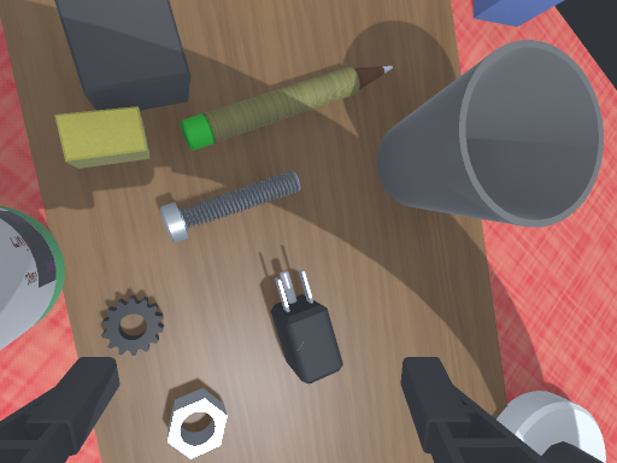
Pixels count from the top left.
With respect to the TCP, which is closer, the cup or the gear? That's the gear.
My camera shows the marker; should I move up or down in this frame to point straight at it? Up, in the camera frame.
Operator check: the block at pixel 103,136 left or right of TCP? Pretty sure it's left.
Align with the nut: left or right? From what I can see, left.
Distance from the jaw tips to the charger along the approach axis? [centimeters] Around 8.0 centimeters to go.
